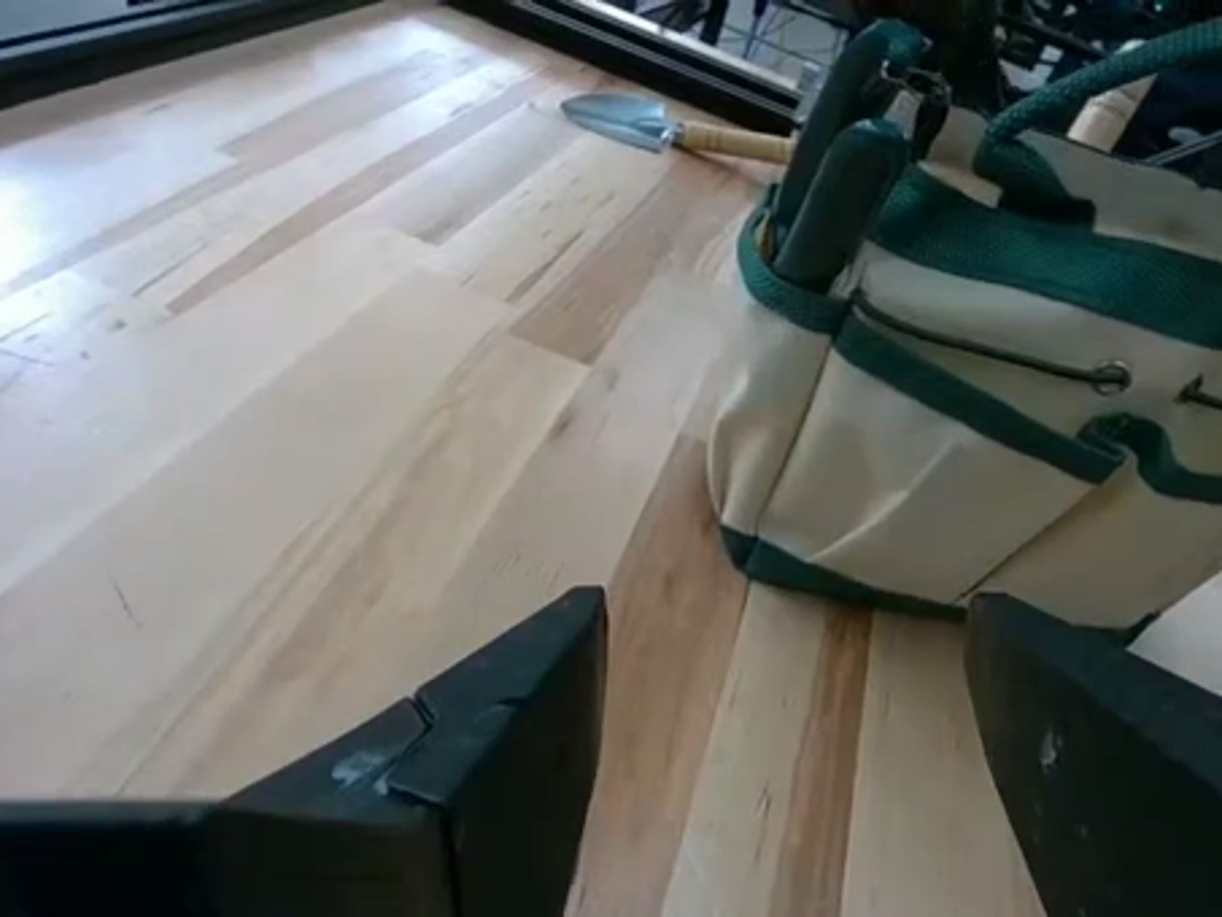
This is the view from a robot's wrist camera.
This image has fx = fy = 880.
Check the length of the dark handle @ (840,163). In millimeters, please. about 45 mm
Can you estimate how wide the dark handle @ (840,163) actually is (millimeters)? about 16 mm
Depth of the bag @ (1058,405) from the viewer (millimeters)? about 234 mm
